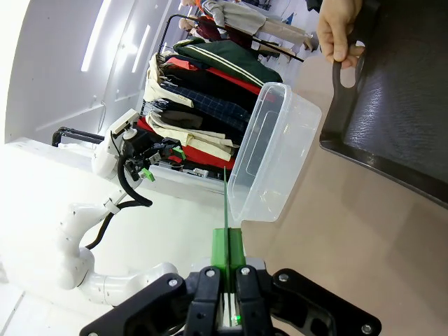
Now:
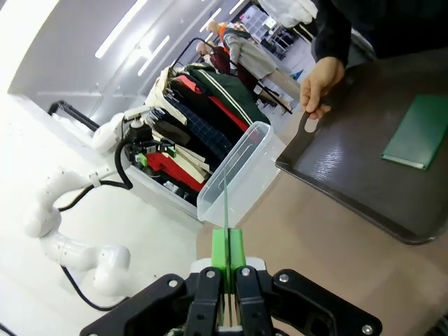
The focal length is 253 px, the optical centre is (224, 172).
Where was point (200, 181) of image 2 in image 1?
[227, 159]
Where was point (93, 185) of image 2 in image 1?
[112, 213]
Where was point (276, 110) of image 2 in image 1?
[280, 60]
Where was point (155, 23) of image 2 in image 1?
[130, 17]
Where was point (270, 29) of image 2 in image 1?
out of view
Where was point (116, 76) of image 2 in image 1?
[111, 81]
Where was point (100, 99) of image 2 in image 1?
[103, 108]
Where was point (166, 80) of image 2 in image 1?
[156, 68]
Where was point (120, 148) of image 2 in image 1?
[122, 168]
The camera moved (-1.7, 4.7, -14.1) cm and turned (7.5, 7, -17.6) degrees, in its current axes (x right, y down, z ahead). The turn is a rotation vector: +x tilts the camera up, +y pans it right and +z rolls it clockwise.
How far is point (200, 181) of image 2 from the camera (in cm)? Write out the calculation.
In image 1: (227, 159)
Lens distortion: small
Without the rotation = (227, 159) rotated by (-7.5, -7, 17.6) degrees = (195, 188)
Parallax in y = 188 - 181 = 7 px, too small to triangulate
Depth by eye ≈ 205.1 cm
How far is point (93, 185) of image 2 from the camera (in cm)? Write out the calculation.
In image 1: (112, 213)
Lens distortion: too large to triangulate
Depth by eye ≈ 87.1 cm
